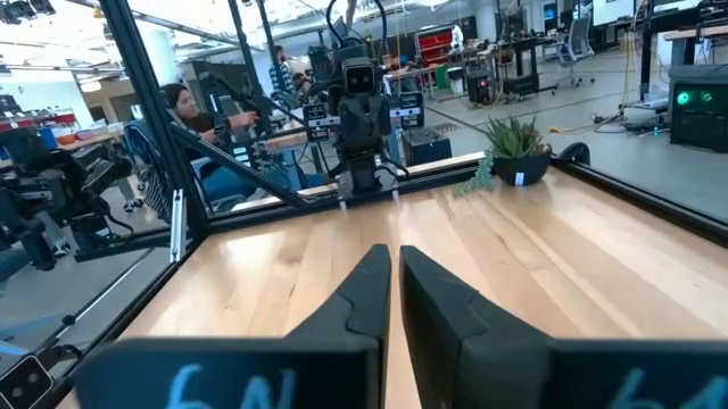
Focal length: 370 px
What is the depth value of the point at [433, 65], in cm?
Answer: 488.0 cm
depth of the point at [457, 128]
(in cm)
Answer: 427.5 cm
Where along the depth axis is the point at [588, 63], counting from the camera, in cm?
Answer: 536.4 cm
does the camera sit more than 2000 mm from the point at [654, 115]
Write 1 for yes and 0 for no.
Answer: 1
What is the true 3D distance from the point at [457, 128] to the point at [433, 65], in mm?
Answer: 1159 mm
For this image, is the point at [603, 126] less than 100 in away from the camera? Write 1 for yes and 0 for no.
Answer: 0
